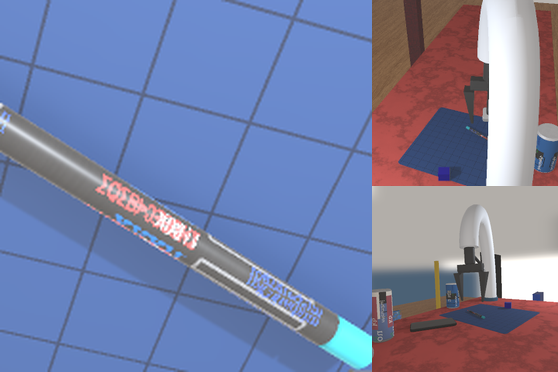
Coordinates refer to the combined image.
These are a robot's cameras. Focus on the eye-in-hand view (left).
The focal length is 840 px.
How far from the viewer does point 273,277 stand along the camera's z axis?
20.1 centimetres

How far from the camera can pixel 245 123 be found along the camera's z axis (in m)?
0.185

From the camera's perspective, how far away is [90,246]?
19.9 cm

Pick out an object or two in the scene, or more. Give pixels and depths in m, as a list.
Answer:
- pen (130, 208): 0.184 m

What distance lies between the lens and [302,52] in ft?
0.585

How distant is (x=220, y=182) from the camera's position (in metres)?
0.192

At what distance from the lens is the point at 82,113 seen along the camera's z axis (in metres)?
0.181

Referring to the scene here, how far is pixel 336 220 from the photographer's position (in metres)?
0.200
